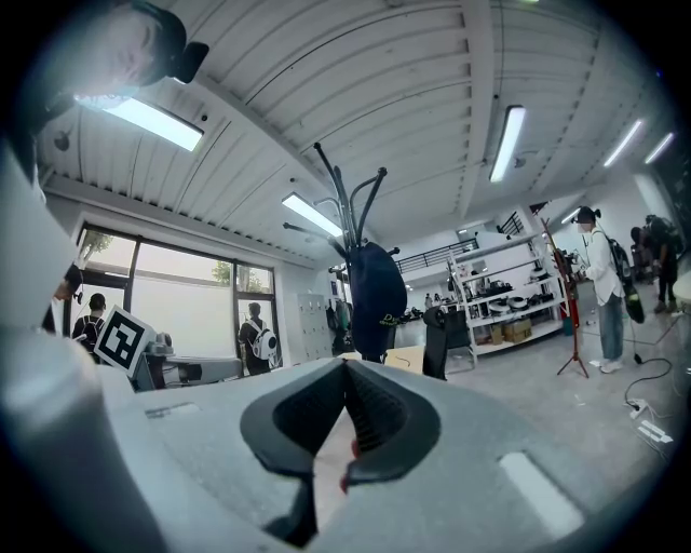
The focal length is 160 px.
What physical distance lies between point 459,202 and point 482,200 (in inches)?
20.74

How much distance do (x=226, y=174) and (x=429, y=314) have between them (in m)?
2.49

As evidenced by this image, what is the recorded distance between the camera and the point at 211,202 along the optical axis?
1.65 m

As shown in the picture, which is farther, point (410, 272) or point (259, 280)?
point (410, 272)

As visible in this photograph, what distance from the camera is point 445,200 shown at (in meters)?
2.51

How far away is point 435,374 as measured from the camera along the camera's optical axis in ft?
3.29

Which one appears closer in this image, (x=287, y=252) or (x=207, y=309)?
(x=207, y=309)

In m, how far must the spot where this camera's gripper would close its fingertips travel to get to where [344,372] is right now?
0.01

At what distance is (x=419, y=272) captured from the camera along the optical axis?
478.1 cm

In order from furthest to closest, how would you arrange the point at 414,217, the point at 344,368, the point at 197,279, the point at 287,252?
1. the point at 287,252
2. the point at 414,217
3. the point at 197,279
4. the point at 344,368

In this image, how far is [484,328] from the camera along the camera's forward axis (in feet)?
7.46

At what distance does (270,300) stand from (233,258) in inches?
43.67

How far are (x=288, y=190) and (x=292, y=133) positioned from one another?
2.503 ft

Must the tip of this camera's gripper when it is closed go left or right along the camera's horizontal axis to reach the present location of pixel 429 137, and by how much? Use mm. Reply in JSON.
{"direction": "right", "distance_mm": 886}

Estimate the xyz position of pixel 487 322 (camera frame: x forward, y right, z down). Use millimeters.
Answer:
(2156, 2250, 693)

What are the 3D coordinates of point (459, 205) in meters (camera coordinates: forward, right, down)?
(2.632, 2.107, -1.428)

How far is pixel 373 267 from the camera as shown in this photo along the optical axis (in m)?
0.34

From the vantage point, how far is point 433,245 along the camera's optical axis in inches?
187.95

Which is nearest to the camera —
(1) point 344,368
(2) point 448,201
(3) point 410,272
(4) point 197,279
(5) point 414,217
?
(1) point 344,368

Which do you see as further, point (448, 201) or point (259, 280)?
point (259, 280)

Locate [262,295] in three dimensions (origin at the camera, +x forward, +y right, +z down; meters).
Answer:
(3.058, -1.750, 0.311)

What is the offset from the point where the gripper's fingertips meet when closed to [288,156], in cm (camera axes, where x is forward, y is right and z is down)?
(114.8, -55.9, -120.8)

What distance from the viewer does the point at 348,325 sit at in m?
4.33

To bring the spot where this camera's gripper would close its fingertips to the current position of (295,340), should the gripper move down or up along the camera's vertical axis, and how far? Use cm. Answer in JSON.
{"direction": "down", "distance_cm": 110.1}

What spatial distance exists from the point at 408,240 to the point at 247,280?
11.238 ft

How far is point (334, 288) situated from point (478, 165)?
4.23 meters

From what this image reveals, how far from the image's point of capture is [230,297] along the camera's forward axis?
255.4 cm
